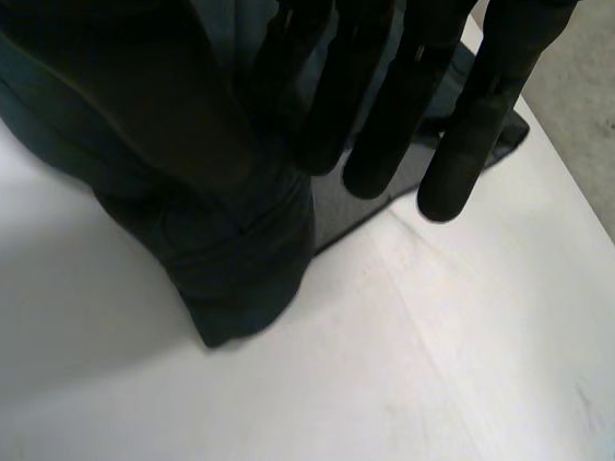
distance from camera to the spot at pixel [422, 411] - 0.220m
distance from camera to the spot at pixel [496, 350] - 0.288m
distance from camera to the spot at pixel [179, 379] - 0.150m
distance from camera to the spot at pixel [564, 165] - 0.650m
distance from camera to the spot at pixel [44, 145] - 0.144m
